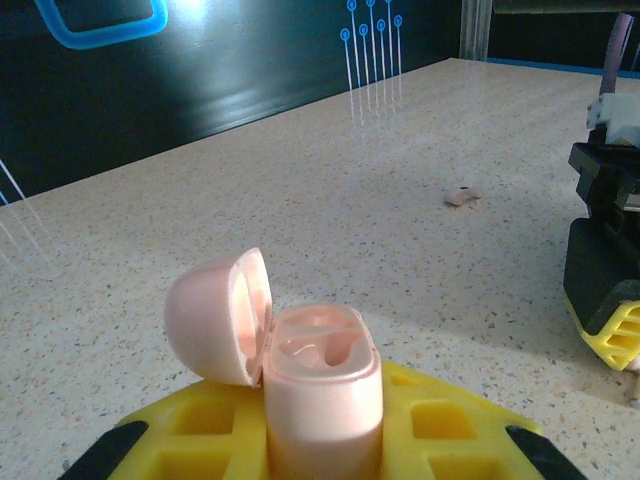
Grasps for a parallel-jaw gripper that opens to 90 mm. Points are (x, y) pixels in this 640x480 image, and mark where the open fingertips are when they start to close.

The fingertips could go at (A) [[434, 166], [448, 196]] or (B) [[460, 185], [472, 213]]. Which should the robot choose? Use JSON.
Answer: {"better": "B", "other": "finger_hits_object"}

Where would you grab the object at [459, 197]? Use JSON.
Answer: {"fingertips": [[455, 181], [471, 217]]}

